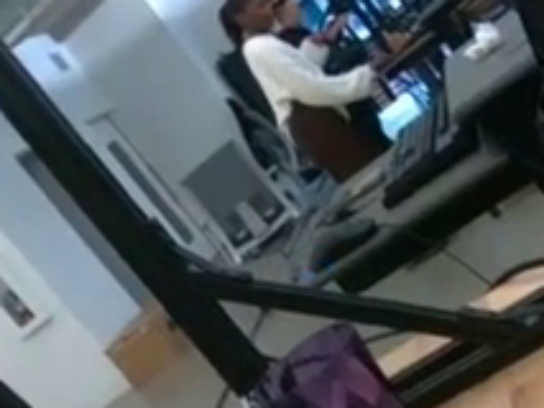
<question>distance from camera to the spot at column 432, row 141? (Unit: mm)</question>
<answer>1225 millimeters</answer>
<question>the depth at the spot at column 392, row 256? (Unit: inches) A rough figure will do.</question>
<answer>45 inches</answer>
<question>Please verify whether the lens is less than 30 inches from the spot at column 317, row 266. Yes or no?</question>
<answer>no</answer>
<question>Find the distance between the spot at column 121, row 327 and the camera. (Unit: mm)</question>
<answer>4604 millimeters</answer>
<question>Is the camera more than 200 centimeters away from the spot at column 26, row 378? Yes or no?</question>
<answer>yes</answer>
